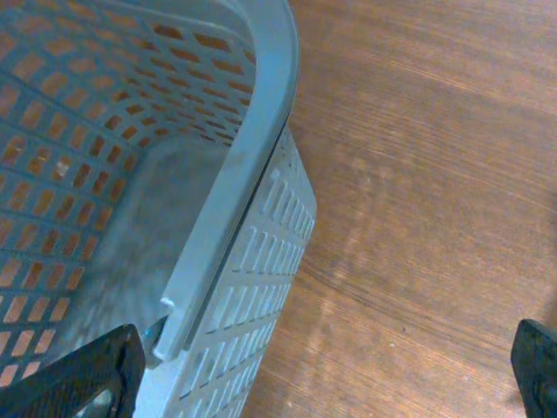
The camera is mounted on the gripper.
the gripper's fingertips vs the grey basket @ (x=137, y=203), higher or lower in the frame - lower
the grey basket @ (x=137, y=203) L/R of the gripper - left
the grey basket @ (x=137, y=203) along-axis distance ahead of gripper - 33 cm
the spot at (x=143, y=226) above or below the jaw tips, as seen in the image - above
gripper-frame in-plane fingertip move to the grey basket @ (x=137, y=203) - left 23 cm and down 12 cm
